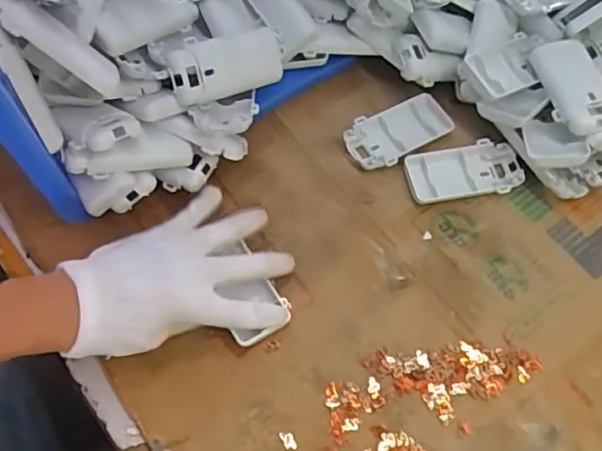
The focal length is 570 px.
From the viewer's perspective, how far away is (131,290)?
37.3 centimetres

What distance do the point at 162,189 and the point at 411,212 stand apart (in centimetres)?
20.6

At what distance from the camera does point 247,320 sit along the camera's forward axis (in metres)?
0.407

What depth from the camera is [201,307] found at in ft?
1.277

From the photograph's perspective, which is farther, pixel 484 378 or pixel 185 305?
pixel 484 378

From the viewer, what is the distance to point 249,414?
1.343 feet

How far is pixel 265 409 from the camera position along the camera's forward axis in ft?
1.348

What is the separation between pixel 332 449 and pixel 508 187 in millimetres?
255

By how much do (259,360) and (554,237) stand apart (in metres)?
0.259

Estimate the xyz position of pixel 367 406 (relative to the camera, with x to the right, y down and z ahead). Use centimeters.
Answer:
(4.8, 13.0, 41.3)

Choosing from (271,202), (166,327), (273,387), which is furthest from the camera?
(271,202)

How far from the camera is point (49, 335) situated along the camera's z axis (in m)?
0.361

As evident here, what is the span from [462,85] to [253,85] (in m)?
0.186

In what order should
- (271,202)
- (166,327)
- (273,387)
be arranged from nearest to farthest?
(166,327) < (273,387) < (271,202)

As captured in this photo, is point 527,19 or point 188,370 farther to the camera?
point 527,19

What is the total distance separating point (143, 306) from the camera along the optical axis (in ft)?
1.209

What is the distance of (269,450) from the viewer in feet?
1.304

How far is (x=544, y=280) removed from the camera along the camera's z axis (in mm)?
458

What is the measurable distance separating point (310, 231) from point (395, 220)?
71 mm

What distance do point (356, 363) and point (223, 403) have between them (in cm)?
10.1

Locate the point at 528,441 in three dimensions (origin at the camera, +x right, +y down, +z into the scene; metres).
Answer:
(0.158, 0.150, 0.406)

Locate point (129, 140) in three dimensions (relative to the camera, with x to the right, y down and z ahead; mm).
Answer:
(-123, -61, 405)

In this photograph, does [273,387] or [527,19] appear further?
[527,19]
